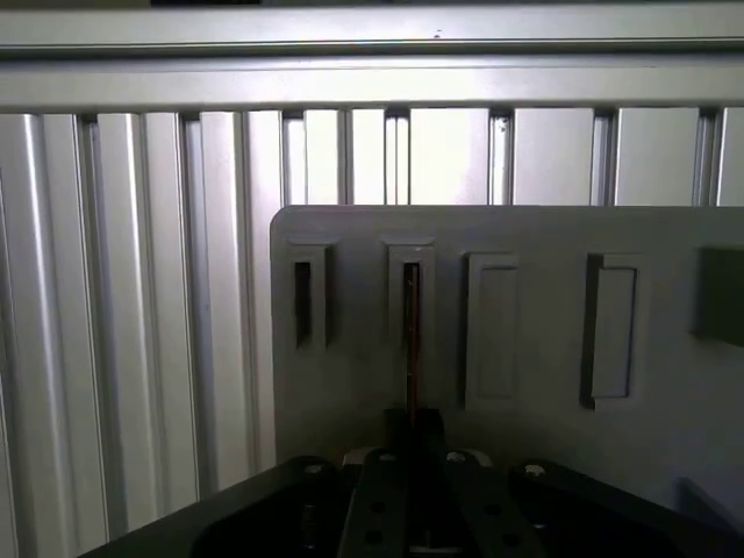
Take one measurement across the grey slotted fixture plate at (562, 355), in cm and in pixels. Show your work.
Physical span ~ 9.8 cm
Edges: (507, 207), (507, 462)
Span in the image = 462 - 207 = 255 px
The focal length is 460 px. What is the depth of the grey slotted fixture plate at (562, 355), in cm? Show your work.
Depth = focal length * physical span / span in the image = 460 * 9.8 / 255 = 17.7 cm
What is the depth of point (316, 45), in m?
0.17
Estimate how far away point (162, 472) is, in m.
0.19
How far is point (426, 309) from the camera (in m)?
0.16
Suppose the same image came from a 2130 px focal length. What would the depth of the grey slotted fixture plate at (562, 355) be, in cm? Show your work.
Depth = focal length * physical span / span in the image = 2130 * 9.8 / 255 = 81.9 cm
